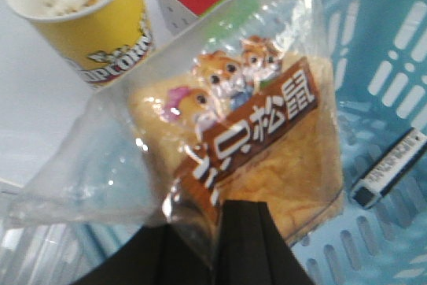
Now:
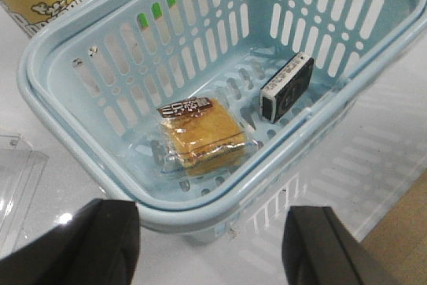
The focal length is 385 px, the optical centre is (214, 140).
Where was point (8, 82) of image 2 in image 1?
[56, 118]
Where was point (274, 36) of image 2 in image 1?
[373, 93]
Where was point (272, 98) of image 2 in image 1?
[376, 192]
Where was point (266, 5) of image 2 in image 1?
[370, 59]
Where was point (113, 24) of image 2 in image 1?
hidden
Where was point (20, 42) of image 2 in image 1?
[69, 69]
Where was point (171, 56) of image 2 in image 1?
hidden
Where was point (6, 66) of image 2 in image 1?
[54, 98]
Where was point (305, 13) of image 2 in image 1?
out of view
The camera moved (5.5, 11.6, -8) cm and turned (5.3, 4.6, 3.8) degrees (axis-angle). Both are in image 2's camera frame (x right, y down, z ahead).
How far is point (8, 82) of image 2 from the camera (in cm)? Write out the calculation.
Same point in image 1: (56, 118)
Lens distortion: small
Corrected for the turn = (56, 118) rotated by (-5.3, -4.6, -3.8) degrees = (19, 165)
Parallax in y = 165 − 82 = 83 px
Pixels from centre = 165 − 140 = 25 px
Depth = (focal length × move down − pixels from centre × move ahead) ÷ parallax = (385 × 11.6 − 25 × (-8)) ÷ 83 = (4466 − (-200)) ÷ 83 = 4666 ÷ 83 = 56.2 cm
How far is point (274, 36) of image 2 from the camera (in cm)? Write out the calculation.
Same point in image 1: (373, 93)
Lens distortion: small
Corrected for the turn = (373, 93) rotated by (-5.3, -4.6, -3.8) degrees = (335, 121)
Parallax in y = 121 − 36 = 85 px
Pixels from centre = 121 − 140 = -19 px
Depth = (focal length × move down − pixels from centre × move ahead) ÷ parallax = (385 × 11.6 − (-19) × (-8)) ÷ 85 = (4466 − 152) ÷ 85 = 4314 ÷ 85 = 50.8 cm
